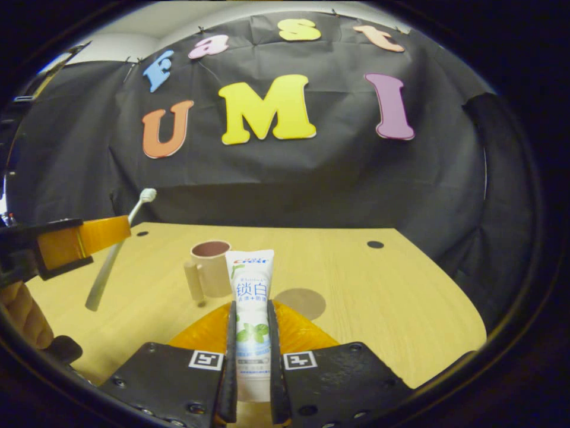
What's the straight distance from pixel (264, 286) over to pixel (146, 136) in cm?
104.8

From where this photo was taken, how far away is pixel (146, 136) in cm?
72.3

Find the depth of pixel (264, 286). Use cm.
14.2

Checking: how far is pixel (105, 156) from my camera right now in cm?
72.1

